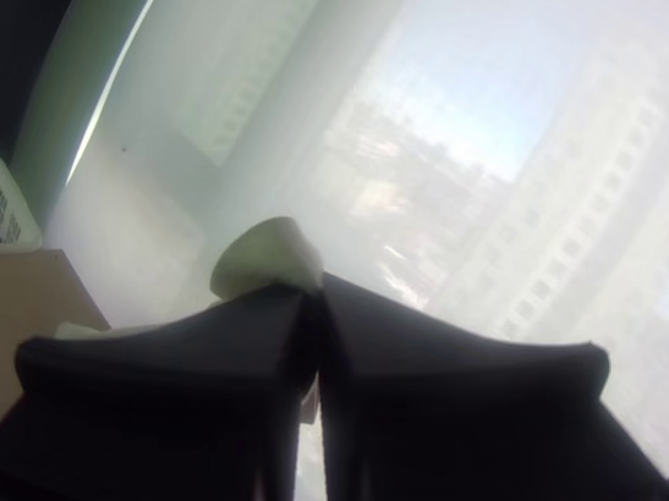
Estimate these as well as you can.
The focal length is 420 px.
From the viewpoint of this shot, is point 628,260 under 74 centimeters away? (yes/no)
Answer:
yes
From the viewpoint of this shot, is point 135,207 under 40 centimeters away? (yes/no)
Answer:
no
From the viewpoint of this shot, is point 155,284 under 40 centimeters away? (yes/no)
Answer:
no
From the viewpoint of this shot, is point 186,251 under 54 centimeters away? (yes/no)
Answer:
no
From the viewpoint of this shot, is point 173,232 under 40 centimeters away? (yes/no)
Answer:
no
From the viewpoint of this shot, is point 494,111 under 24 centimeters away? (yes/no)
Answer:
no
